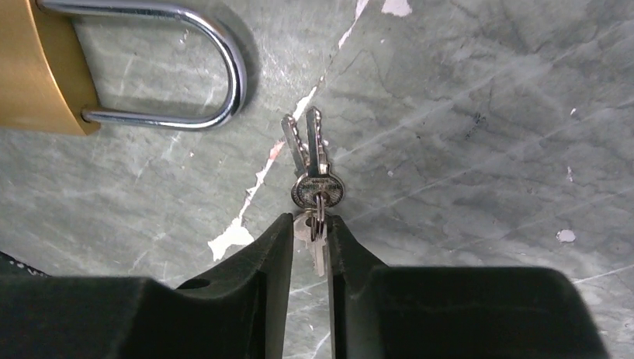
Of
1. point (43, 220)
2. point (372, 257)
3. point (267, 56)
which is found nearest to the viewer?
point (372, 257)

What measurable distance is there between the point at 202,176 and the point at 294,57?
0.236 feet

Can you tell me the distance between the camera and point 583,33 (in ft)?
0.31

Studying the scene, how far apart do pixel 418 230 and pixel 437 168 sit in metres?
0.03

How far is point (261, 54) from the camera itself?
119 millimetres

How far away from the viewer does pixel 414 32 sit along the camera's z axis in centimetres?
10.5

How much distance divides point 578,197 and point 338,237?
93 mm

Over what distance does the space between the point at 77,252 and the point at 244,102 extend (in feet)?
0.55

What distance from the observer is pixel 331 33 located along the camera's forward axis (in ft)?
0.36

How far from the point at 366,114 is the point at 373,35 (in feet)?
0.09

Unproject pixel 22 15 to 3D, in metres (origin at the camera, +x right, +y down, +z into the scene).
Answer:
(-0.099, -0.055, 0.114)

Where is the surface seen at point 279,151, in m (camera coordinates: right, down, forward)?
(-0.015, -0.011, 0.139)

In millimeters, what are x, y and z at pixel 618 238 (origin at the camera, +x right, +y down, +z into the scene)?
(119, 23, 129)

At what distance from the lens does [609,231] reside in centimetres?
12.8

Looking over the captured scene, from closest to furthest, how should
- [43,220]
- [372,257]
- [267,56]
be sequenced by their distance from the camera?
[372,257] → [267,56] → [43,220]

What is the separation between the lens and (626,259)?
0.13m

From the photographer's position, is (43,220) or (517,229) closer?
(517,229)

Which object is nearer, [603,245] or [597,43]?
[597,43]

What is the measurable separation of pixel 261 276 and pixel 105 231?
0.16 meters

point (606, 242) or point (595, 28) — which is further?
point (606, 242)

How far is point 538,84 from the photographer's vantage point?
0.10 meters

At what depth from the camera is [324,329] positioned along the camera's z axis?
0.663 feet

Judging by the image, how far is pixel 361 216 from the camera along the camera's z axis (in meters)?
0.15
